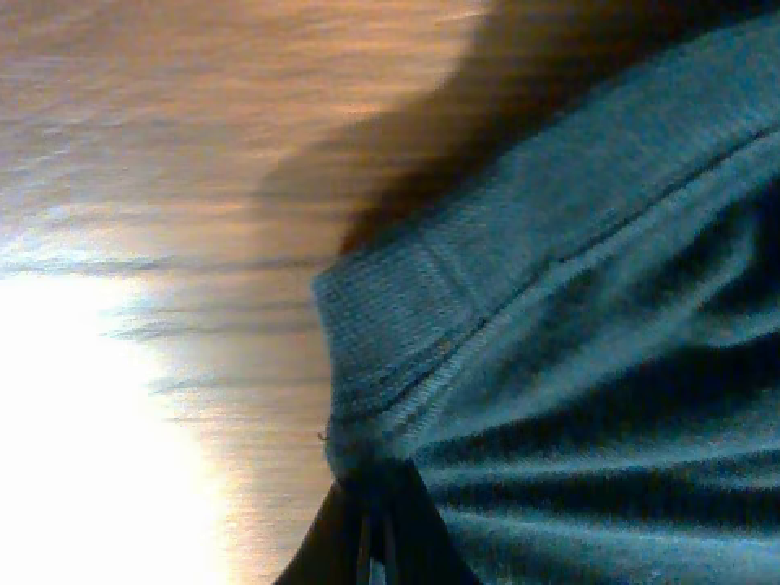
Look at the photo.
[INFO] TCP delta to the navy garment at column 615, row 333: right: 0.038 m, up: 0.029 m, forward: 0.003 m
